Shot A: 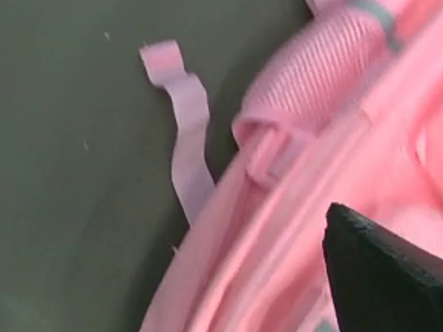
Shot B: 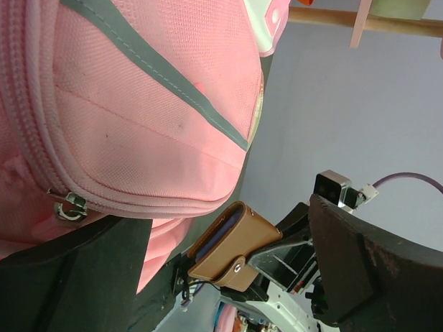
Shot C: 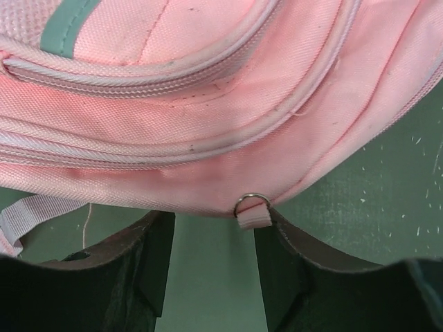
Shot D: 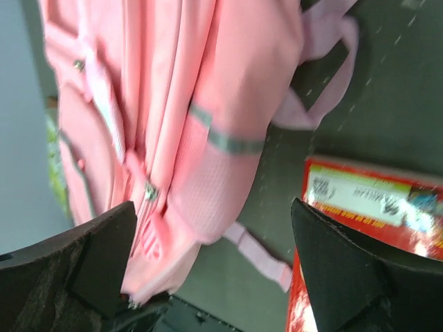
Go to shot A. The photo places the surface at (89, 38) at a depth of 34 cm.
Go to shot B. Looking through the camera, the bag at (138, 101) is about 12 cm away.
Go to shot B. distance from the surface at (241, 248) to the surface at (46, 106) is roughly 23 cm
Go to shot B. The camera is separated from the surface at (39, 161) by 9 cm.
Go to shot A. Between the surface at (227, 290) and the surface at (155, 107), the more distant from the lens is the surface at (155, 107).
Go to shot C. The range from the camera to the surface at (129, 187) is 10 cm.
